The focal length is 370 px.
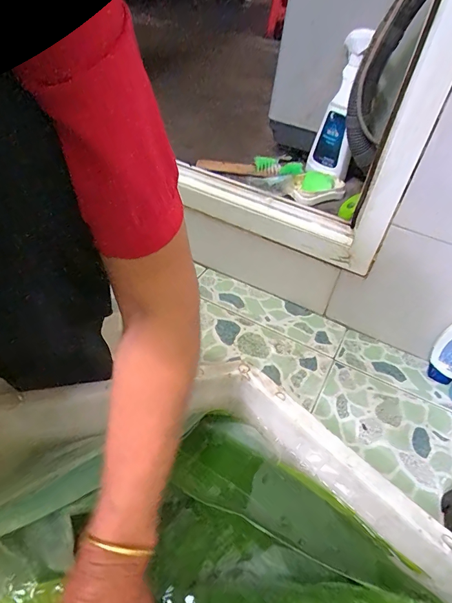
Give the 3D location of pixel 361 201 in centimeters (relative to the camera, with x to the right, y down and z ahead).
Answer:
(21.9, -16.2, 60.3)

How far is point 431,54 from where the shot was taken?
0.428 metres

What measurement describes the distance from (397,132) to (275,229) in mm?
238

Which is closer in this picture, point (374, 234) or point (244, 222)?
point (374, 234)

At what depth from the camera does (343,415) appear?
55.7cm

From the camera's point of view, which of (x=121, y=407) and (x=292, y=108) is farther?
(x=292, y=108)

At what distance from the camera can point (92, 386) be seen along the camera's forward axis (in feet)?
1.381

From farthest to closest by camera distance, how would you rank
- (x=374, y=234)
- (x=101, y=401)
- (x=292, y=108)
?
(x=292, y=108), (x=374, y=234), (x=101, y=401)

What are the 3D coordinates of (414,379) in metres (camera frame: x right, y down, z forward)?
(0.314, 0.130, 0.618)

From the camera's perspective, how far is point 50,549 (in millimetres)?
356

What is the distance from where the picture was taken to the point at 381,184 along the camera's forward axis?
1.803 ft

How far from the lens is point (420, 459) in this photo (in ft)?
1.694

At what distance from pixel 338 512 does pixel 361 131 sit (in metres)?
0.562

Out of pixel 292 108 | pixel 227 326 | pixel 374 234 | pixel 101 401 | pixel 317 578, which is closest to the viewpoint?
pixel 317 578

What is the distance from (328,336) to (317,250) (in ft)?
0.523

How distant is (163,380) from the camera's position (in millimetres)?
294

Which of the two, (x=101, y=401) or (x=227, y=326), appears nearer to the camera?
(x=101, y=401)

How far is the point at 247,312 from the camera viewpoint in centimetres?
69.7

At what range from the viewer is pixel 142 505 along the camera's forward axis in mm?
302

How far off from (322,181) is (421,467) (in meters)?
0.543

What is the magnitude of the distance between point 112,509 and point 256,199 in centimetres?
54.3

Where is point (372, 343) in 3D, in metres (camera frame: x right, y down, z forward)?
(0.264, 0.075, 0.669)

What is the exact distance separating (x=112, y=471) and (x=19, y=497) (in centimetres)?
14.9
